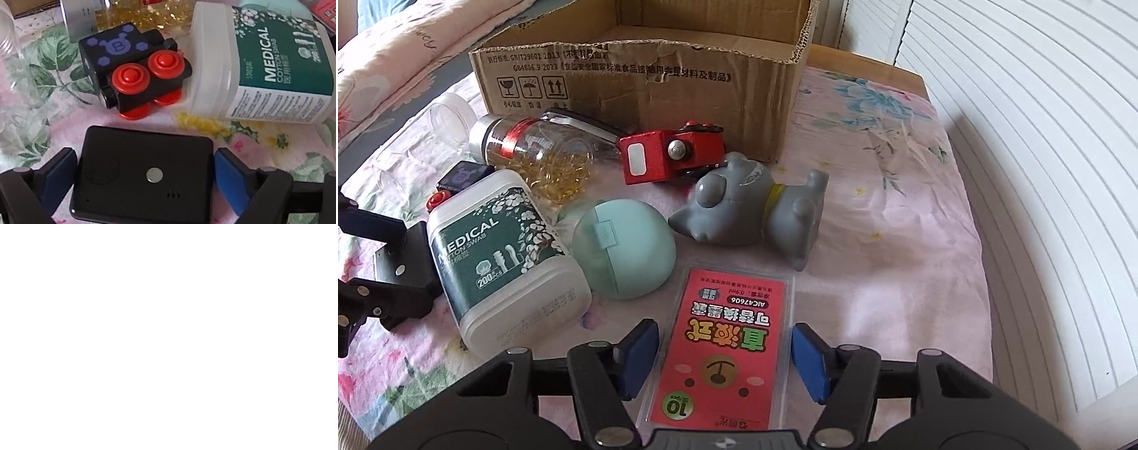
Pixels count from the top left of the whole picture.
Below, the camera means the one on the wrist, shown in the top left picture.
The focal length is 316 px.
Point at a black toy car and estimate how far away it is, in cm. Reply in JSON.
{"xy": [137, 66], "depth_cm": 16.4}
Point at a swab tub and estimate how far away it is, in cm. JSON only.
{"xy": [268, 70], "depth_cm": 14.6}
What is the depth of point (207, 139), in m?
0.156
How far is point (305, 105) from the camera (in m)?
0.149
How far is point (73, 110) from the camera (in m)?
0.181
